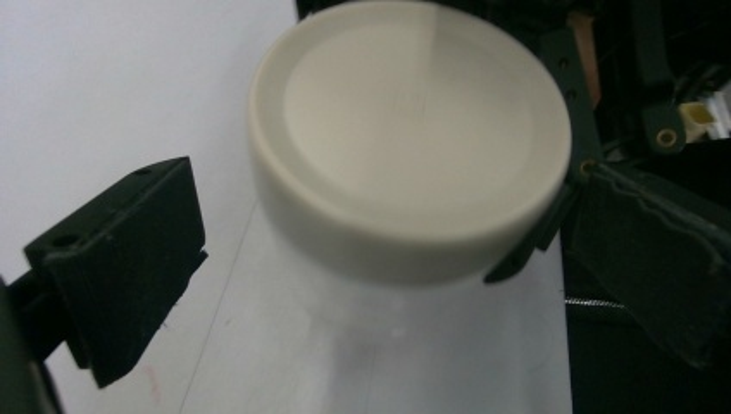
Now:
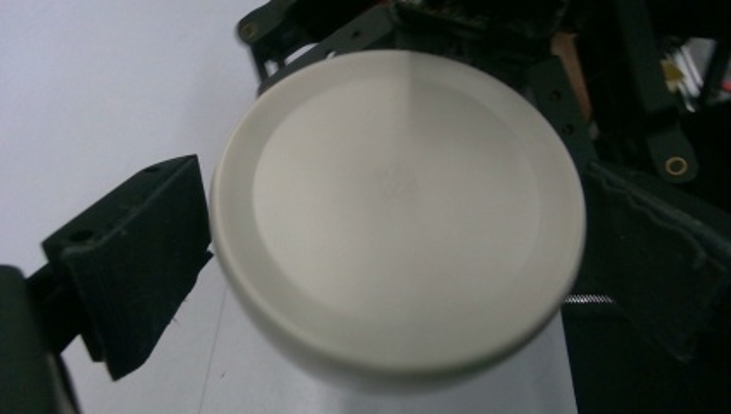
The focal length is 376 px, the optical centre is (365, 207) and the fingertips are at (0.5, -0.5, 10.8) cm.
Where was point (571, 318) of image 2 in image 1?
[576, 319]
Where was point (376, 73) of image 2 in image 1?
[406, 18]
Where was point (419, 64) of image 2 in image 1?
[445, 14]
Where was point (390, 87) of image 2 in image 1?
[416, 30]
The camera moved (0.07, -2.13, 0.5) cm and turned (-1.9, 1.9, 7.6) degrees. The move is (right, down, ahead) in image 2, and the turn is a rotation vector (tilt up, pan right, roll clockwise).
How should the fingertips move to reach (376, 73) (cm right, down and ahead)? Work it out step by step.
In image 1: (406, 18)
Lens distortion: small
Corrected for the turn = (406, 18) rotated by (1.9, -1.9, -7.6) degrees = (368, 0)
Shift in y = 0 - 73 = -73 px
Pixels from centre = 0 - 207 = -207 px
Depth = (focal length * move down - pixels from centre * move ahead) / shift = (376 * (-2.13) - (-207) * 0.5) / (-73) = (-800.88 - (-103.5)) / (-73) = -697.38 / (-73) = 9.6 cm
Right of the camera = (x - centre x) * depth / focal length = (376 - 365) * 9.6 / 376 = 0.3 cm
Down from the camera = (y - centre y) * depth / focal length = (73 - 207) * 9.6 / 376 = -3.4 cm
Offset = (right, down, depth) - fingertips = (0.3, -3.4, 9.6) - (0.5, -0.5, 10.8) = (-0.2, -2.9, -1.2) cm
Between the fingers? no
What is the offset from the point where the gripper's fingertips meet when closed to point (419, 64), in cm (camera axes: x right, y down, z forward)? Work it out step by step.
In image 1: (445, 14)
Lens distortion: small
Corrected for the turn = (445, 14) rotated by (1.9, -1.9, -7.6) degrees = (406, -9)
Shift in y = -9 - 64 = -73 px
Pixels from centre = -9 - 207 = -216 px
Depth = (focal length * move down - pixels from centre * move ahead) / shift = (376 * (-2.13) - (-216) * 0.5) / (-73) = (-800.88 - (-108)) / (-73) = -692.88 / (-73) = 9.5 cm
Right of the camera = (x - centre x) * depth / focal length = (419 - 365) * 9.5 / 376 = 1.4 cm
Down from the camera = (y - centre y) * depth / focal length = (64 - 207) * 9.5 / 376 = -3.6 cm
Offset = (right, down, depth) - fingertips = (1.4, -3.6, 9.5) - (0.5, -0.5, 10.8) = (0.9, -3.1, -1.3) cm
Between the fingers? no
